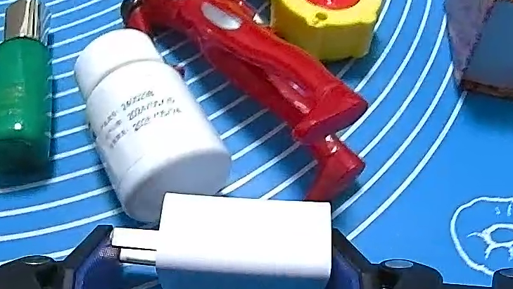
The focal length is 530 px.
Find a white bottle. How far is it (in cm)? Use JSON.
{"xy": [149, 118], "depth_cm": 15.3}
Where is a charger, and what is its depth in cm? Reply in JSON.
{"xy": [244, 251], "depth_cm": 12.1}
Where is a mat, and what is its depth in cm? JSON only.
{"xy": [469, 160], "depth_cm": 18.6}
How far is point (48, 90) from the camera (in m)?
0.186
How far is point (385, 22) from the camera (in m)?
0.228
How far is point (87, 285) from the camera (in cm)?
10.6
